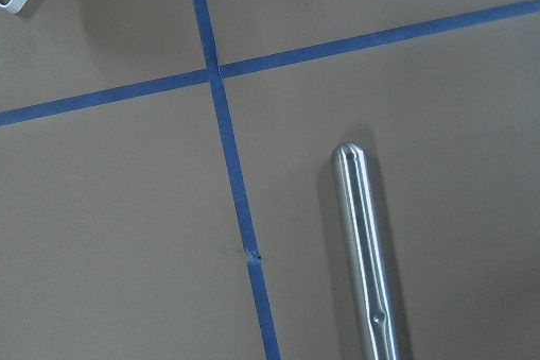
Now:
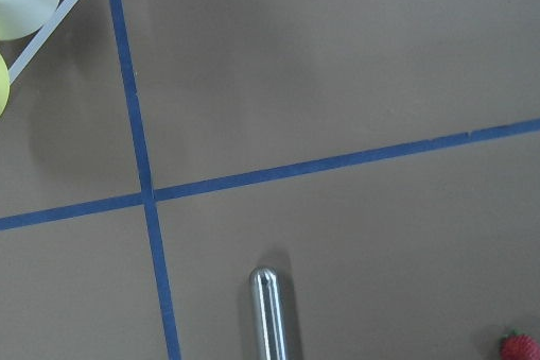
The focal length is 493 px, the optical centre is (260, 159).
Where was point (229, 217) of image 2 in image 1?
[305, 92]
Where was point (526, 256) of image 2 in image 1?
out of view
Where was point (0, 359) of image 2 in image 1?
[59, 253]
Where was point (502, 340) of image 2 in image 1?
out of view
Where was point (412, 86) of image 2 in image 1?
out of view
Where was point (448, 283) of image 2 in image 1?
out of view
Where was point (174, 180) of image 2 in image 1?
[242, 53]
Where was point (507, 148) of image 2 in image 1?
out of view
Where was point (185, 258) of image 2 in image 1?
[257, 139]
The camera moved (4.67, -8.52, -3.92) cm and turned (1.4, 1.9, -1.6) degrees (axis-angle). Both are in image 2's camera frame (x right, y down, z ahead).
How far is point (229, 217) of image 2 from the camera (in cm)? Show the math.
Same point in image 1: (305, 92)
Lens distortion: small
With the camera's turn undone = (305, 92) rotated by (-1.4, -1.9, 1.6) degrees = (290, 105)
Disparity in y = 105 - 217 = -112 px
Pixels from centre = 105 - 159 = -54 px
Depth = (focal length * move down - pixels from centre * move ahead) / disparity = (493 * (-8.52) - (-54) * (-3.92)) / (-112) = (-4200.36 - 211.68) / (-112) = -4412.04 / (-112) = 39.4 cm
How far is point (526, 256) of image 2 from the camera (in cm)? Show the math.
Same point in image 1: out of view, so can't triangulate
Estimated depth: about 40.1 cm
